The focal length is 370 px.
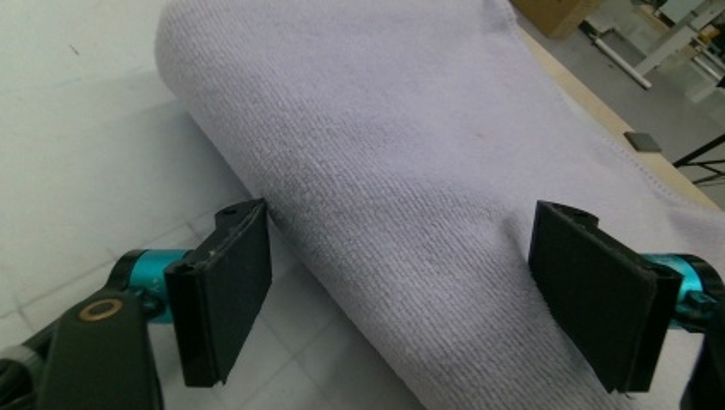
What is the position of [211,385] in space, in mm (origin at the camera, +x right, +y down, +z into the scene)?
(-25, 30, 62)

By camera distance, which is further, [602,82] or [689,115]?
[689,115]

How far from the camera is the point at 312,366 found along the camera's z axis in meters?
0.10

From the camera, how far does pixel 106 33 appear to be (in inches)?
5.08

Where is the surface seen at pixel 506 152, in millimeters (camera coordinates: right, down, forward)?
(54, -19, 138)

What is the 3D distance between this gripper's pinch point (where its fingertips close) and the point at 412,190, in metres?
0.03

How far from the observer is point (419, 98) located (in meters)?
0.12

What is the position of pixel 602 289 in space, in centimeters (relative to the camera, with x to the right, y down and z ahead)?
(4.4, 1.5, 6.7)

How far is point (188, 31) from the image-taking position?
0.311ft

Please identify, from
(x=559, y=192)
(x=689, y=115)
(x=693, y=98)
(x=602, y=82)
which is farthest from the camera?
(x=693, y=98)

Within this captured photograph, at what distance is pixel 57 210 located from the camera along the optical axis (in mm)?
93

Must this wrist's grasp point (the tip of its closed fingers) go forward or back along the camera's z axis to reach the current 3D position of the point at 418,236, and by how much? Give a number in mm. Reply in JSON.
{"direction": "back", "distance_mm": 32}

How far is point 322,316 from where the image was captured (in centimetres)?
10.8

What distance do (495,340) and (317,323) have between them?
5.0 centimetres

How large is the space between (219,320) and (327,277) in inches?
1.06

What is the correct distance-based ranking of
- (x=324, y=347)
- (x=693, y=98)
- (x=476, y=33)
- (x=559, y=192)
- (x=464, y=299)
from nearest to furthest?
(x=464, y=299)
(x=324, y=347)
(x=559, y=192)
(x=476, y=33)
(x=693, y=98)

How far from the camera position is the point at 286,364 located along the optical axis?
9.7 centimetres

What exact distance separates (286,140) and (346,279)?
0.03m

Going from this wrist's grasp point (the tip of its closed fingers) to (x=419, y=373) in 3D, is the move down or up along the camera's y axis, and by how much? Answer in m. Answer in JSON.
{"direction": "down", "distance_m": 0.027}

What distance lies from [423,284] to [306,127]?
0.142ft

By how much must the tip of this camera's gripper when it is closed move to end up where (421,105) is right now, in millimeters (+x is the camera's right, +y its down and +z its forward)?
(9, -39, 4)

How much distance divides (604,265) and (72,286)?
114 mm

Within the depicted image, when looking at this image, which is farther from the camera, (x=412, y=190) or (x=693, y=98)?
(x=693, y=98)

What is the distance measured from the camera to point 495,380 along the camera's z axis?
0.242 feet

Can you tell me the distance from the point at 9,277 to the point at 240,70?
7.0 cm

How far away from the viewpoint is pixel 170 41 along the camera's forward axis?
9.8 centimetres
